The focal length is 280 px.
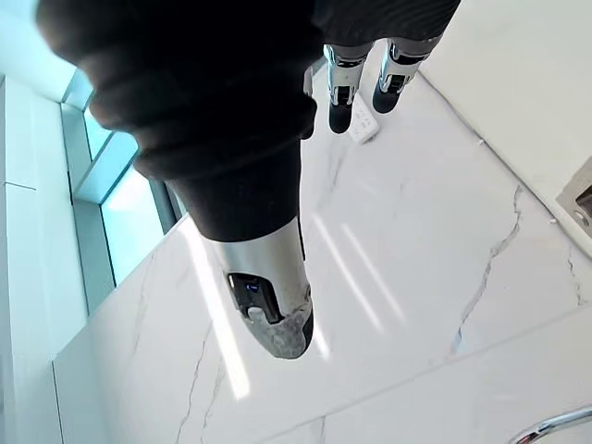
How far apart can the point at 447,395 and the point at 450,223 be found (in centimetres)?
36.9

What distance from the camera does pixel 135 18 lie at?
44 mm

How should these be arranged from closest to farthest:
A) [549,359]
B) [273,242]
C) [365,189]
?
[273,242] < [549,359] < [365,189]

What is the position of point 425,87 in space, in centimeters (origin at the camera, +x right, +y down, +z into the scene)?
(34.5, -36.8, 71.0)

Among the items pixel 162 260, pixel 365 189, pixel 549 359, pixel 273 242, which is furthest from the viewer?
pixel 162 260

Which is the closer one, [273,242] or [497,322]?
[273,242]

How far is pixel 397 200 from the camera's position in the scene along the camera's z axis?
711 mm

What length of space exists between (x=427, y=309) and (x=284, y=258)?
672 mm

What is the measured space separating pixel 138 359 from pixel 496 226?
1.34 metres

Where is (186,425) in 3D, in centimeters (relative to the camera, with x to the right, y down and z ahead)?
(-36.0, 67.2, 97.2)

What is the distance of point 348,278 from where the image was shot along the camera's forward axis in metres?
0.75

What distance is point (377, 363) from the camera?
673 millimetres

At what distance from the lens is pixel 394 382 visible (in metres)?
0.65

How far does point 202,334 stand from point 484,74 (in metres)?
1.09

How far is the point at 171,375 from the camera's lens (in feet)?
3.43

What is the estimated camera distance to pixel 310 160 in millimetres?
885

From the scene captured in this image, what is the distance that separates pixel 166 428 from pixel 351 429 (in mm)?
732

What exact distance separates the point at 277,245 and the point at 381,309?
0.69m

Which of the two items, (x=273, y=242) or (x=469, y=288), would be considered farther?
(x=469, y=288)

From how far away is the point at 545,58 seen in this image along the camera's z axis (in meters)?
0.54

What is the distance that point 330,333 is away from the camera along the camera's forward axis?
75.0 cm

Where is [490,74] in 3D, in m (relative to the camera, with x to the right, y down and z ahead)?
(0.421, -0.332, 0.584)

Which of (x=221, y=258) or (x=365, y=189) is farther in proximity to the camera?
(x=365, y=189)
